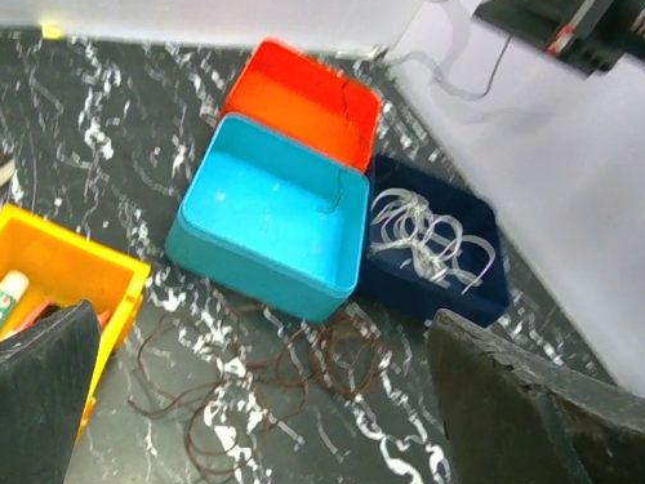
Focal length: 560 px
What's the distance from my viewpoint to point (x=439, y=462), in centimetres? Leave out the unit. 53.5
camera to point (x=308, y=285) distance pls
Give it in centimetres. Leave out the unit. 52.8
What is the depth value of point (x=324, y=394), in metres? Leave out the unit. 0.521
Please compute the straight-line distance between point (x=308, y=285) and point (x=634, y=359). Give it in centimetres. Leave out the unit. 49.4
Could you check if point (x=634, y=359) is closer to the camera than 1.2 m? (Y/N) Y
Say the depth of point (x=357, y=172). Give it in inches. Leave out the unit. 25.6
